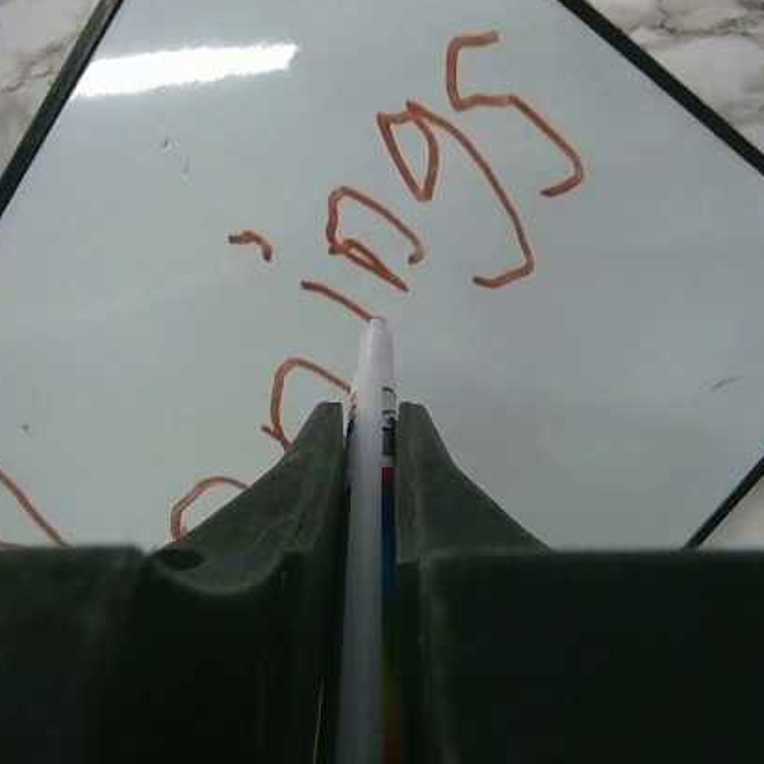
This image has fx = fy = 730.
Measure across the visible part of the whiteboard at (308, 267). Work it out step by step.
Actual size: about 29.9 cm
Endpoints: (40, 116), (728, 505)
Apparent size = sqrt((728 - 40)^2 + (505 - 116)^2) = 790 px
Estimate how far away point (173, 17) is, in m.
0.231
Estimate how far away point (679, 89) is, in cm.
25.4
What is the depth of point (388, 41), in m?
0.238
